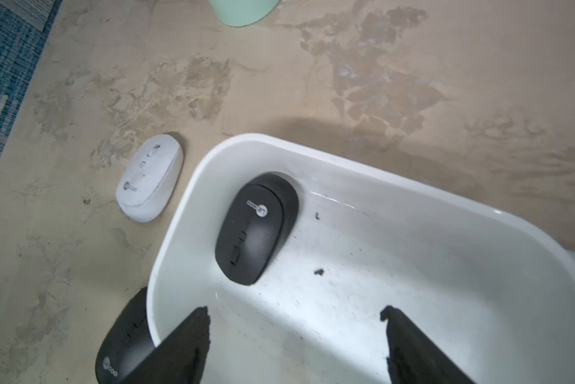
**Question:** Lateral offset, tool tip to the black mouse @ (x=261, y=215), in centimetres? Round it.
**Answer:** Best guess: 3 centimetres left.

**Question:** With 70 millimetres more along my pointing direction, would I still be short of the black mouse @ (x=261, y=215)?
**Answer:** Yes.

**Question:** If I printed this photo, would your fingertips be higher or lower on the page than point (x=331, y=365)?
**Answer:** The fingertips are higher in the photo.

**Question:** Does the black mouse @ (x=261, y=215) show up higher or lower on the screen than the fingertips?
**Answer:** In the camera image, the black mouse @ (x=261, y=215) appears higher than the fingertips.

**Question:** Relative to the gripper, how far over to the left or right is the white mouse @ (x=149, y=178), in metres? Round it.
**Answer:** Best guess: 0.16 metres left.

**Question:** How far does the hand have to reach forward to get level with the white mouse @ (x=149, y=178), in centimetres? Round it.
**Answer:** About 16 centimetres along the axis.

